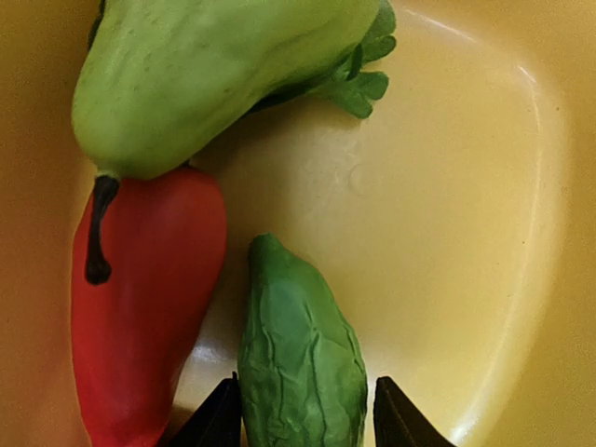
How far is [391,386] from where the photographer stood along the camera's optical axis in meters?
0.08

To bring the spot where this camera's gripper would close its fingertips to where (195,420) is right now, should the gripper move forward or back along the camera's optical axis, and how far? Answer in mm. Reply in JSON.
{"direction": "back", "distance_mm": 26}

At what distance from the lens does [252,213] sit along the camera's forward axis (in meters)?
0.10

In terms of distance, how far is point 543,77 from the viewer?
9.7cm

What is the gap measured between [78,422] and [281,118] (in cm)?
14.3

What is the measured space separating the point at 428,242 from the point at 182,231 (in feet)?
0.29

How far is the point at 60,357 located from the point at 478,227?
0.16 m

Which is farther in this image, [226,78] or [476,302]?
[476,302]

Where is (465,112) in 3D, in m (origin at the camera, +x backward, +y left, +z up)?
(-0.107, -0.063, 0.046)

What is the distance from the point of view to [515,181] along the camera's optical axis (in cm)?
11.0

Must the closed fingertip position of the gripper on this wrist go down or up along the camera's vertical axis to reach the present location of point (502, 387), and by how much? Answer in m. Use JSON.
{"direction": "down", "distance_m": 0.022}

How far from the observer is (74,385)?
0.09 m

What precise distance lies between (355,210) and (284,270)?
0.04m

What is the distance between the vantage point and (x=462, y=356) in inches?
4.75

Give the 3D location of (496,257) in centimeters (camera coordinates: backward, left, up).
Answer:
(-11.5, -8.1, -1.2)

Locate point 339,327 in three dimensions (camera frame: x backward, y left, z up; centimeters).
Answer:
(-8.3, -1.0, -2.7)

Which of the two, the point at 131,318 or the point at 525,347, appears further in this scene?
the point at 525,347

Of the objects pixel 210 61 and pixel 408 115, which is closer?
pixel 210 61

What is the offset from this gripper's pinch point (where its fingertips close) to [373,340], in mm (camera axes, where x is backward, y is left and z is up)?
(-22, -26, 10)

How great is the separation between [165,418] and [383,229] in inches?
4.03

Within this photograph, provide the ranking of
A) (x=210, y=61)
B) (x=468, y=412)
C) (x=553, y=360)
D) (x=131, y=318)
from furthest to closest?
1. (x=468, y=412)
2. (x=553, y=360)
3. (x=131, y=318)
4. (x=210, y=61)

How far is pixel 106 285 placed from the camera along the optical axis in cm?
6.2

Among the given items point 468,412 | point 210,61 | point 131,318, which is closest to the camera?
point 210,61

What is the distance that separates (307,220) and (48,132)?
0.283ft

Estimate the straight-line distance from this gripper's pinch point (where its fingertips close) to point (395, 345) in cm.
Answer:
4.3

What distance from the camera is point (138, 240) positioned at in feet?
0.20

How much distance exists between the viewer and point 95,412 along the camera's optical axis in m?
0.08
